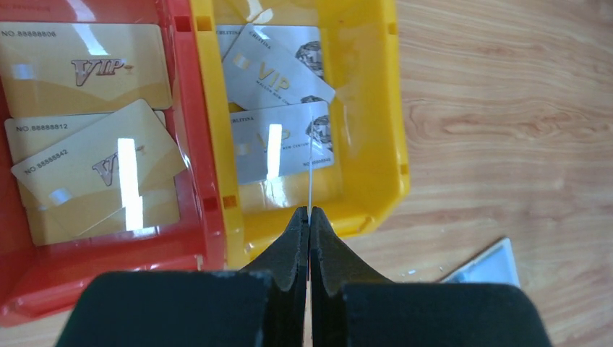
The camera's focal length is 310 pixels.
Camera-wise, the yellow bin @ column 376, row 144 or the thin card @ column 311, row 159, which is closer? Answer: The yellow bin, by the look of it.
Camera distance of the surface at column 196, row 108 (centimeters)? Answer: Close to 15.3 centimeters.
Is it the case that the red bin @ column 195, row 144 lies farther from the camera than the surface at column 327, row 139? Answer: No
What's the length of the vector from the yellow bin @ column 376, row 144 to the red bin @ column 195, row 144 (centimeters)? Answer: Approximately 12.1 centimeters.
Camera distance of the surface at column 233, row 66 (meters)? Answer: Depth: 0.224 meters.
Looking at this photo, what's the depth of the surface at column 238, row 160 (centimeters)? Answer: About 23.4 centimeters from the camera.
